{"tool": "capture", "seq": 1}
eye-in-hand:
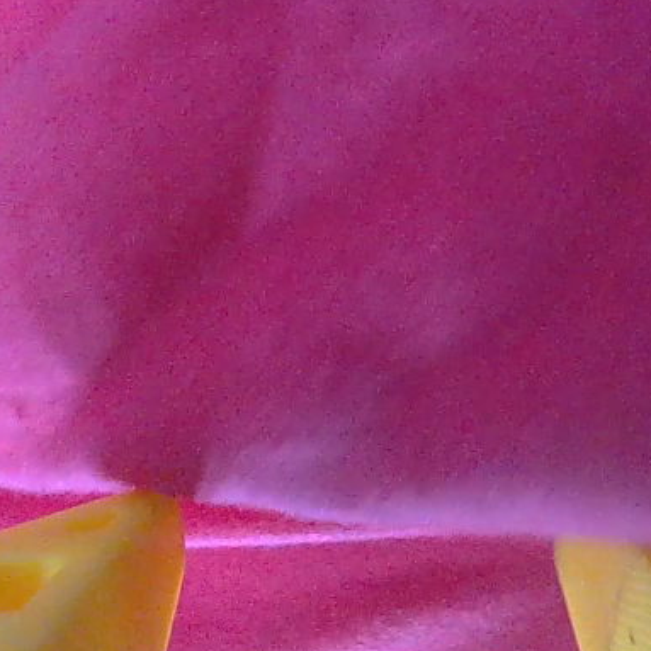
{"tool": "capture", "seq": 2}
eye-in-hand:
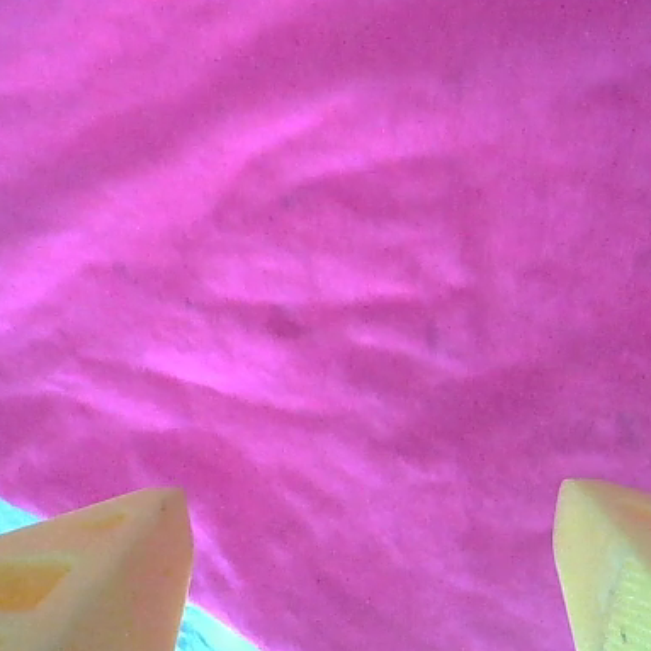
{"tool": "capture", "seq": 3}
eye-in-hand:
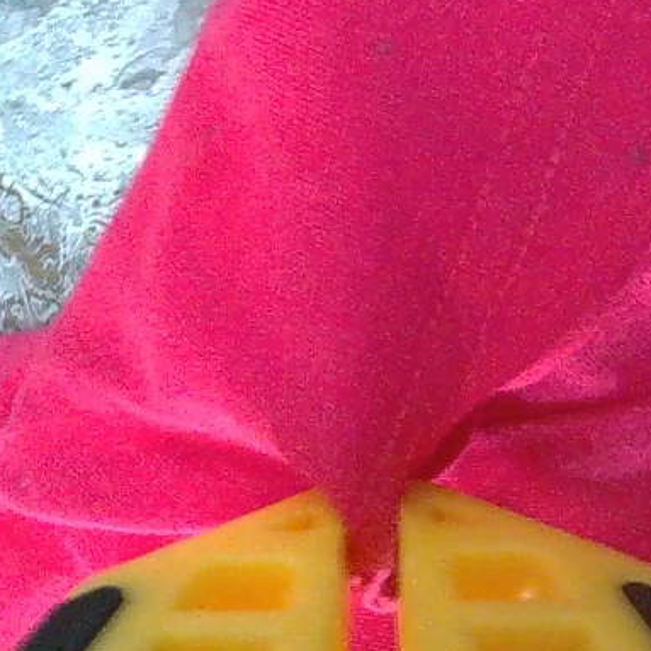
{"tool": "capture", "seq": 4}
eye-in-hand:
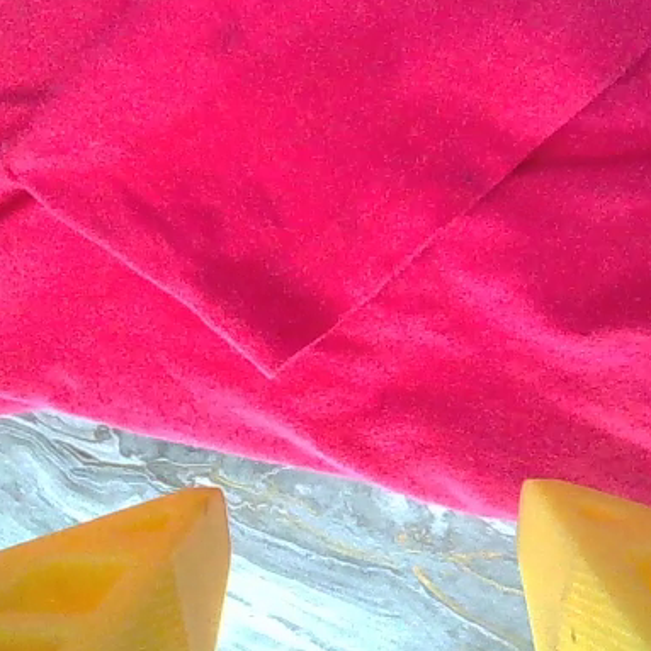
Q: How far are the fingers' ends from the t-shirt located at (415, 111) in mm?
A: Something like 92 mm.
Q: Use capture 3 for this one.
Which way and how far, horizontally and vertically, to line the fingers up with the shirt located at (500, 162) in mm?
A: About 18 mm right and 44 mm up.
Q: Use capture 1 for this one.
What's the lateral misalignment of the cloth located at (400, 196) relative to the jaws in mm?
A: Something like 3 mm right.
